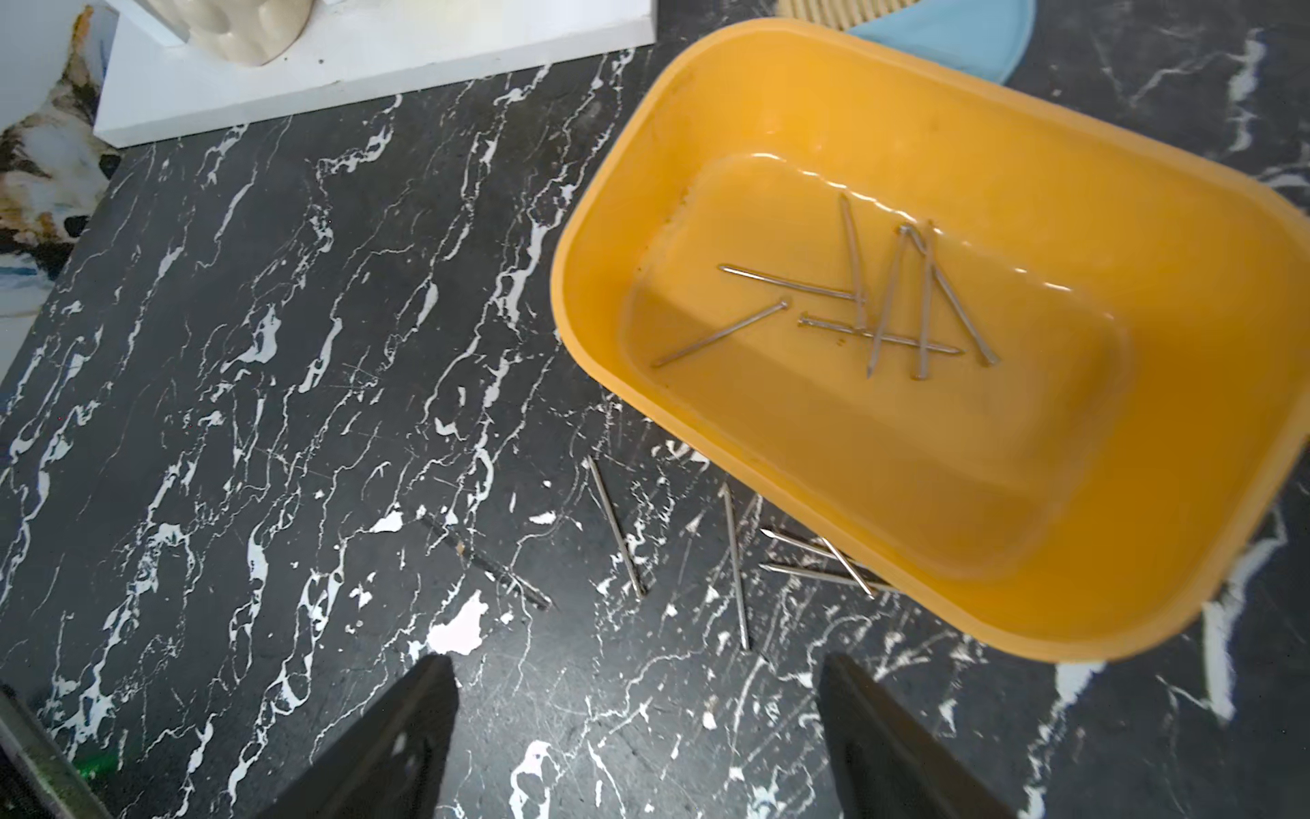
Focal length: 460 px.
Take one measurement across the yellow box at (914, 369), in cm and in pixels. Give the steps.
Real span ≈ 16.6 cm
Endpoints: (816, 532), (1070, 112)
Span in the image = sqrt((1070 - 816)^2 + (532 - 112)^2) = 491 px
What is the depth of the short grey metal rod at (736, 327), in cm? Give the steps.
Real span ≈ 7.7 cm
Endpoints: (653, 367), (789, 302)
Span in the image = sqrt((789 - 653)^2 + (367 - 302)^2) = 151 px
Depth = focal length * real span / span in the image = 460 * 7.7 / 151 = 23.5 cm
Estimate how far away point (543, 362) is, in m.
0.27
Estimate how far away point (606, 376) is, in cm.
18.8
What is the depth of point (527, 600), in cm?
24.8
